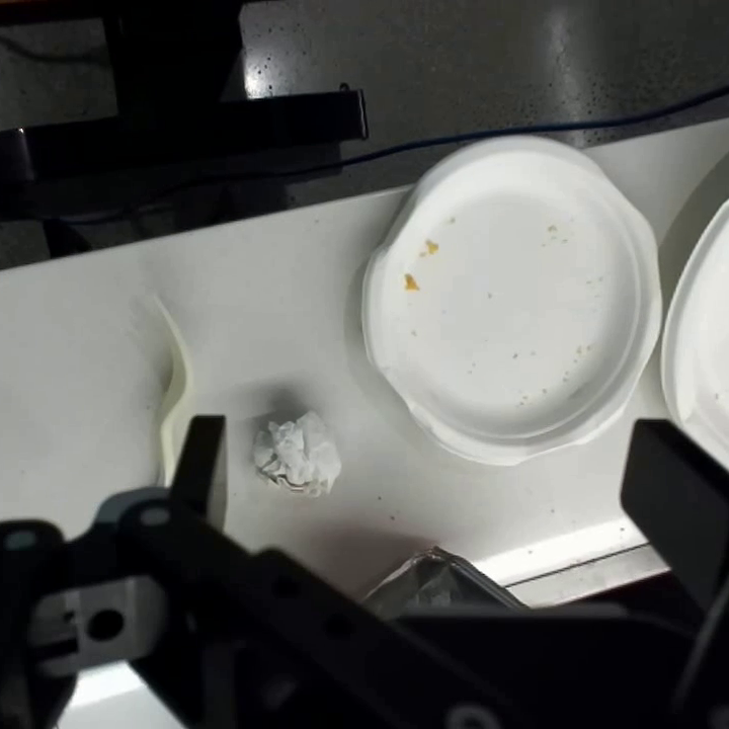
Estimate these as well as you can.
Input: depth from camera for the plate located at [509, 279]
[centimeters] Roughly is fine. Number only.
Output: 35
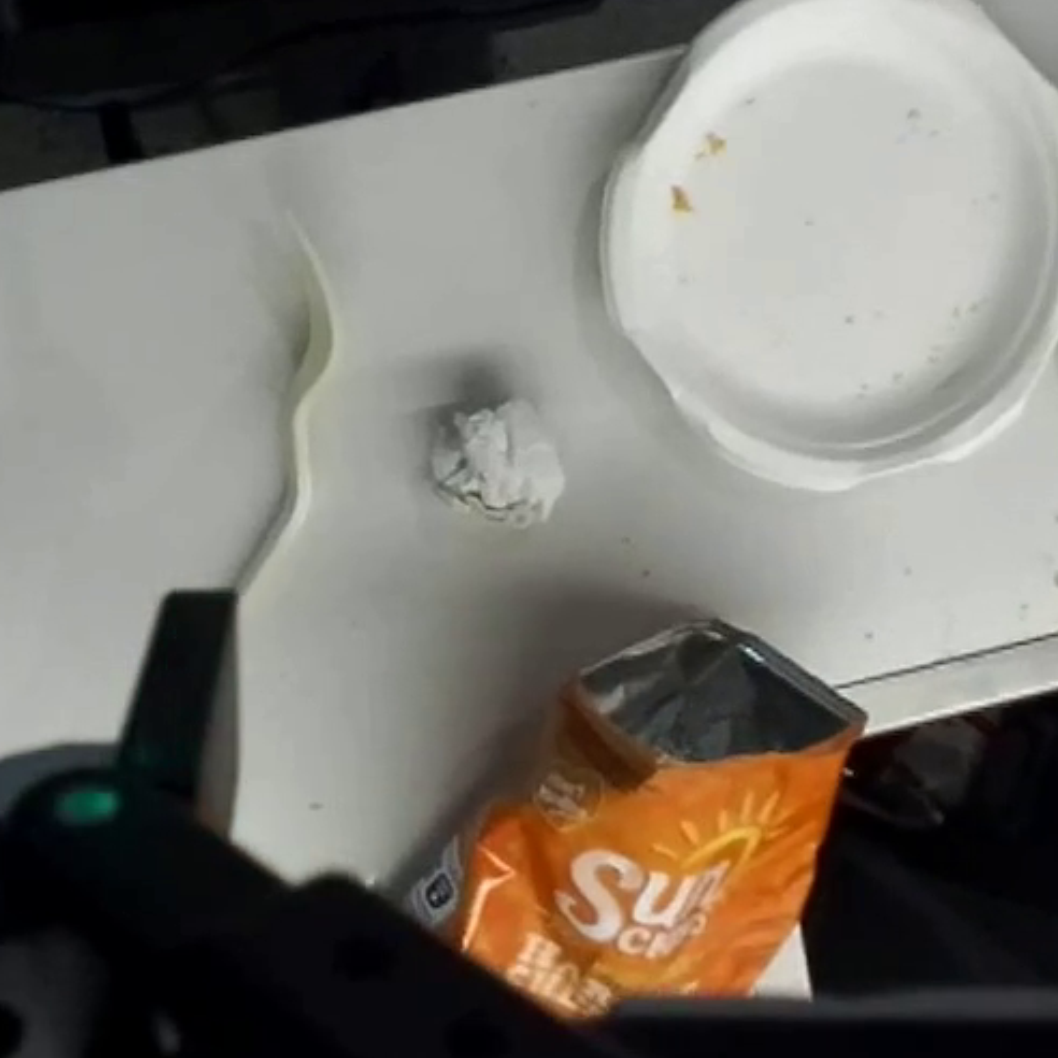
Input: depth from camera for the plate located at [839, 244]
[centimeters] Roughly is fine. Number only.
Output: 47
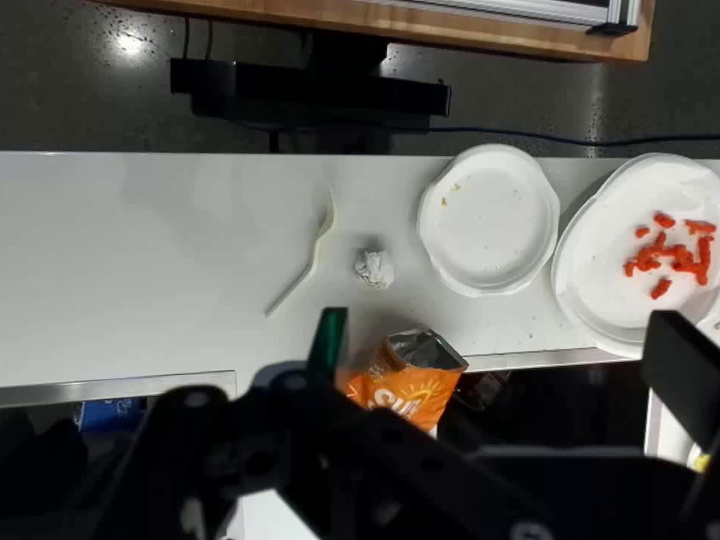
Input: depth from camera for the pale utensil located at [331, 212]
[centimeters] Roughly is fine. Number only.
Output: 52
